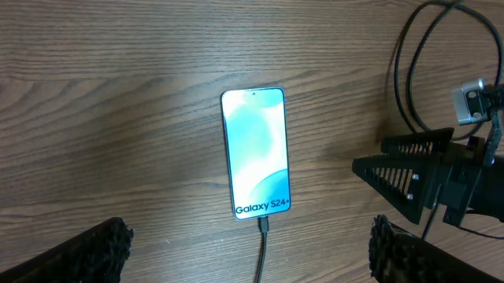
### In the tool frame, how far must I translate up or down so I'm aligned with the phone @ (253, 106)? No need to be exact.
Shift 0.02 m down.

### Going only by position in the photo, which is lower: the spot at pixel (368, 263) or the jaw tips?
The spot at pixel (368, 263) is lower in the photo.

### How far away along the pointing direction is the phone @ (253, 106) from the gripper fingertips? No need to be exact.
Close to 0.22 m.

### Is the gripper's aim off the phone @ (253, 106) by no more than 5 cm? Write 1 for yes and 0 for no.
1

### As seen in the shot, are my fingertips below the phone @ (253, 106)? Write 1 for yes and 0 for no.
1.

